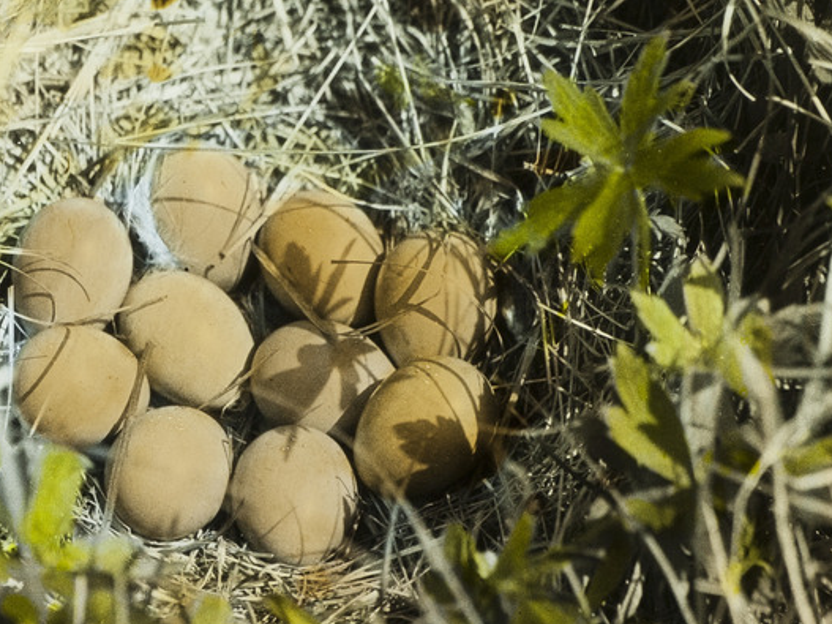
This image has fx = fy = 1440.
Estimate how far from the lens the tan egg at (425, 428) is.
39.7 cm
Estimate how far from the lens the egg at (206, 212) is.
42.9 cm
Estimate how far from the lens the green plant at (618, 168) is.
36.8 cm
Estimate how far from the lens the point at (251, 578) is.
41.5 cm
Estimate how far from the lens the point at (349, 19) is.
47.4 cm
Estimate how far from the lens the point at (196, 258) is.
43.5 cm
